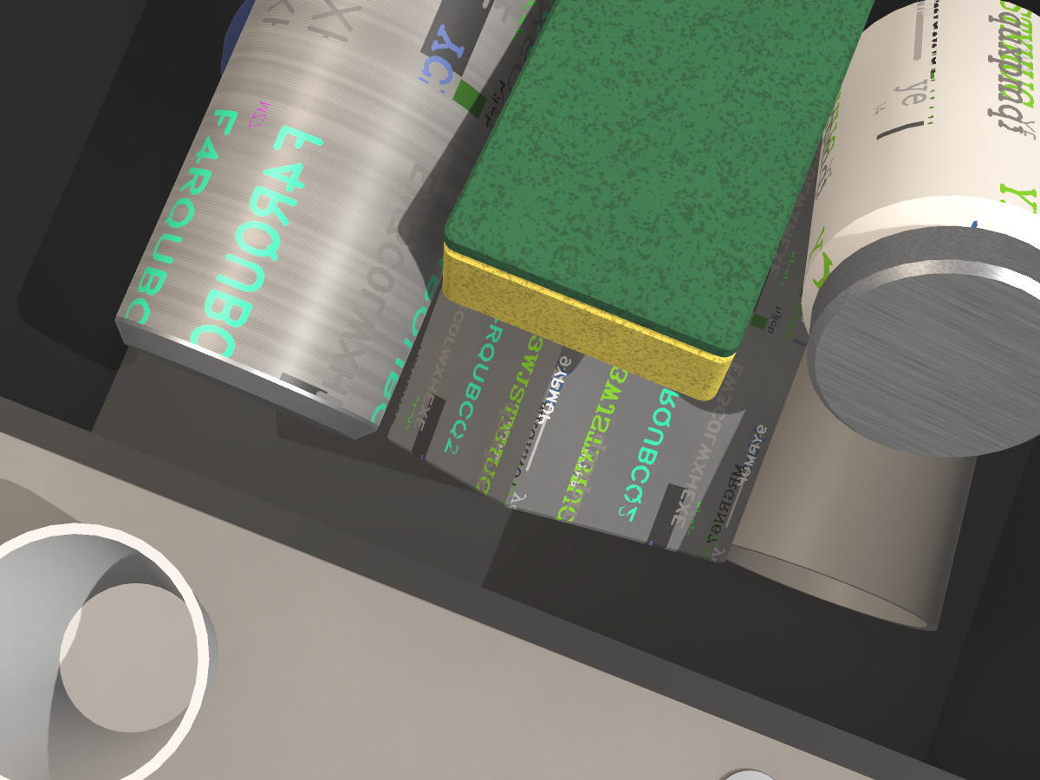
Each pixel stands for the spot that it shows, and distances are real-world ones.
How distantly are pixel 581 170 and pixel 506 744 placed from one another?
0.740 feet

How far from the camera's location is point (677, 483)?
42.1cm

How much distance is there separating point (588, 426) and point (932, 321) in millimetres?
102

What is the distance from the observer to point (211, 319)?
33.1 cm

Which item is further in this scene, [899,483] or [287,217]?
[899,483]

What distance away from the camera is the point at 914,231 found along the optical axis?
329mm

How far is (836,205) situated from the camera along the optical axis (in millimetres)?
352

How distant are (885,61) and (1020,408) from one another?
0.308 ft

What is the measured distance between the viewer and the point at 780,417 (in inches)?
17.71

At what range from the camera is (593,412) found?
1.309ft

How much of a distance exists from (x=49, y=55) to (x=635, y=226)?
14.7 centimetres

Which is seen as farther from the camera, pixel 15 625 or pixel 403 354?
pixel 15 625

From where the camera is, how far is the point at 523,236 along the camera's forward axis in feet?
1.070

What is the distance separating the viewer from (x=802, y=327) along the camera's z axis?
43.3 centimetres

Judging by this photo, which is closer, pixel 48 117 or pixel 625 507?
pixel 48 117

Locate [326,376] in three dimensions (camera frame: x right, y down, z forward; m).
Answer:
(-0.043, -0.003, 0.338)

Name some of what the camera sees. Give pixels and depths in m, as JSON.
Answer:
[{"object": "jar", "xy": [932, 233], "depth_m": 0.326}]

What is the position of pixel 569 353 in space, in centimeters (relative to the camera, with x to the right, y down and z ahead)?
(1.3, -0.9, 39.0)
